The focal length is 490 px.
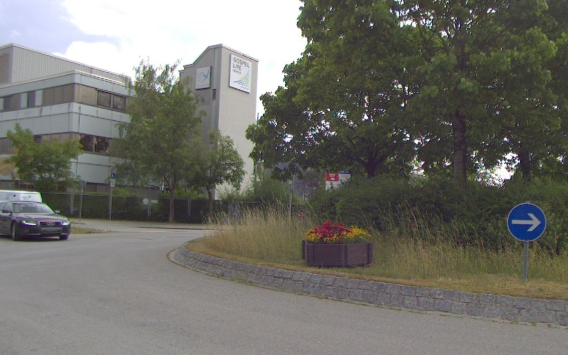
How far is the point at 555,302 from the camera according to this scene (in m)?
6.09

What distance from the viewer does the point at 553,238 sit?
9526mm

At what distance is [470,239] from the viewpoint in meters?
10.3

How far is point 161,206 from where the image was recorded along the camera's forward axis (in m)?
35.9

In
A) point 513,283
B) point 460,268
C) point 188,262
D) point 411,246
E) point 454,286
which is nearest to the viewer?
point 454,286

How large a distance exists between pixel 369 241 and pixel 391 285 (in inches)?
129

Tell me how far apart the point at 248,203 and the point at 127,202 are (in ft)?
28.6

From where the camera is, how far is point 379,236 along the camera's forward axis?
422 inches

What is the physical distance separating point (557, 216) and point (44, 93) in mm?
50386

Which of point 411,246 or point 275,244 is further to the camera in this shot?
point 275,244

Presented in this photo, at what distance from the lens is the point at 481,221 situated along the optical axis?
33.0 feet

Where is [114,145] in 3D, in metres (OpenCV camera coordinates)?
(-15.01, -2.72, 45.47)

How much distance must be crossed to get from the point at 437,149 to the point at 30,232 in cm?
1612

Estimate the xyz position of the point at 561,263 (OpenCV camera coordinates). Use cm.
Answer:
(475, 142, 809)

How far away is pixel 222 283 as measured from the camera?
8.07 metres

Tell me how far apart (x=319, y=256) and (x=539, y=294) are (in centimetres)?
367

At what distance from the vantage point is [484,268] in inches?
315

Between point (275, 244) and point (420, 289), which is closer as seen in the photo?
point (420, 289)

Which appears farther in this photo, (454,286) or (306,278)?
(306,278)

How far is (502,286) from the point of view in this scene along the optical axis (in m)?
6.69

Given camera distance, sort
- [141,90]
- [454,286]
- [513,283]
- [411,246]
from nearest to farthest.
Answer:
[454,286] < [513,283] < [411,246] < [141,90]

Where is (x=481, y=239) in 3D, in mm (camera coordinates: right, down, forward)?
(4155, 1259, 10087)

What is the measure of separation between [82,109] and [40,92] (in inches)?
227
